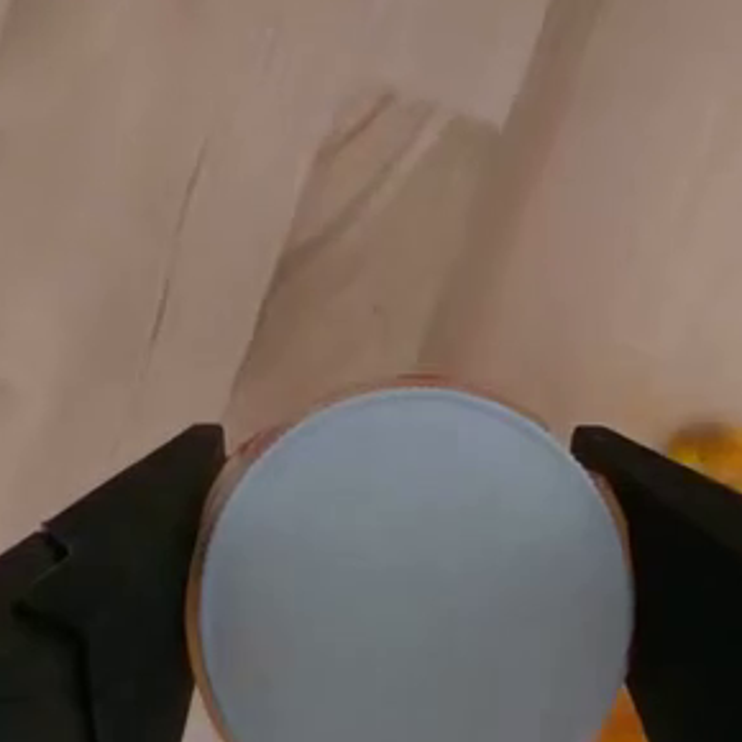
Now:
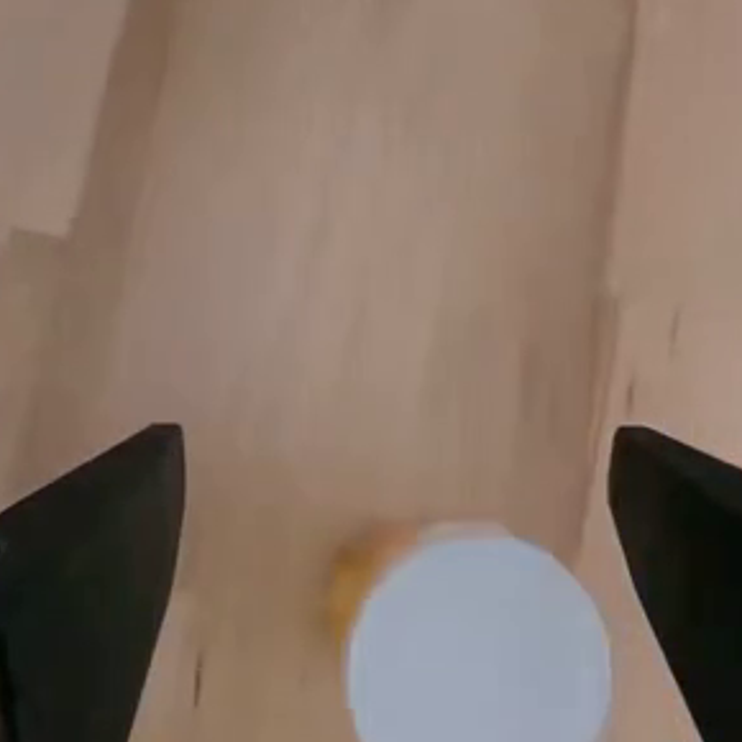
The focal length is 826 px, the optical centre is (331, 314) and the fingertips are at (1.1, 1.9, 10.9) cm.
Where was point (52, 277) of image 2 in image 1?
[483, 164]
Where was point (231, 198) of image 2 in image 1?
[646, 115]
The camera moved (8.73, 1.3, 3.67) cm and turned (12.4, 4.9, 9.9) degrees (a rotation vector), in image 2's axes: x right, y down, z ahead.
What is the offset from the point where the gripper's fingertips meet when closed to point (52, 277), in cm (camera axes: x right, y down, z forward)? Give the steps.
Same point in image 1: (483, 164)
Lens distortion: small
Corrected for the turn = (483, 164) rotated by (-12.4, -4.9, -9.9) degrees = (397, 327)
Shift in x = 397 - 52 = 345 px
Pixels from centre = 397 - 331 = 66 px
Depth = (focal length × move right - pixels from centre × move ahead) / shift = (826 × 8.73 - 66 × 3.67) / 345 = (7210.98 - 242.22) / 345 = 6968.76 / 345 = 20.2 cm
Right of the camera = (x - centre x) × depth / focal length = (52 - 331) × 20.2 / 826 = -6.8 cm
Down from the camera = (y - centre y) × depth / focal length = (277 - 314) × 20.2 / 826 = -0.9 cm
From the fingertips = (right, down, depth) - fingertips = (-6.8, -0.9, 20.2) - (1.1, 1.9, 10.9) = (-7.9, -2.8, 9.3) cm
Is that point where the fingertips would close? no
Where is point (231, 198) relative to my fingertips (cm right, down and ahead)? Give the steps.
Same point in image 1: (646, 115)
Lens distortion: small
Corrected for the turn = (646, 115) rotated by (-12.4, -4.9, -9.9) degrees = (537, 258)
Shift in x = 537 - 231 = 306 px
Pixels from centre = 537 - 331 = 206 px
Depth = (focal length × move right - pixels from centre × move ahead) / shift = (826 × 8.73 - 206 × 3.67) / 306 = (7210.98 - 756.02) / 306 = 6454.96 / 306 = 21.1 cm
Right of the camera = (x - centre x) × depth / focal length = (231 - 331) × 21.1 / 826 = -2.6 cm
Down from the camera = (y - centre y) × depth / focal length = (198 - 314) × 21.1 / 826 = -3.0 cm
From the fingertips = (right, down, depth) - fingertips = (-2.6, -3.0, 21.1) - (1.1, 1.9, 10.9) = (-3.7, -4.9, 10.2) cm
Is that point where the fingertips would close? no
